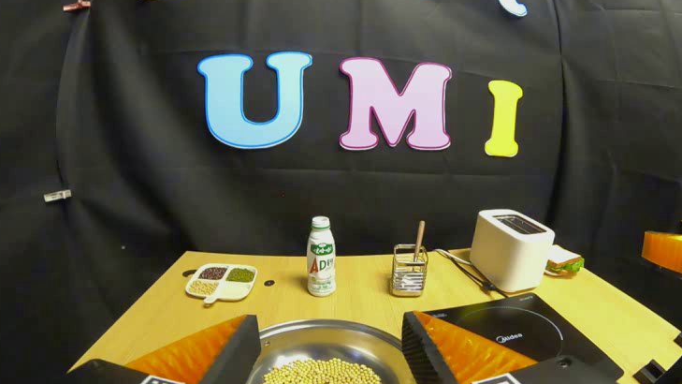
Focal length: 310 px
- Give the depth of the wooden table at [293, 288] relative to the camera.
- Approximately 68.2 cm.
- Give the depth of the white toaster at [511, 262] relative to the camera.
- Approximately 57.7 cm.
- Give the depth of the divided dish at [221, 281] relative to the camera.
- Approximately 64.5 cm.
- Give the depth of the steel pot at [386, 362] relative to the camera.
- Approximately 38.7 cm.
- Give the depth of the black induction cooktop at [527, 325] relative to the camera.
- Approximately 40.4 cm.
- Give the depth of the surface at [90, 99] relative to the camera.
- Approximately 67.2 cm.
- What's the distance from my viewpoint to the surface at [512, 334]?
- Approximately 38.9 cm.
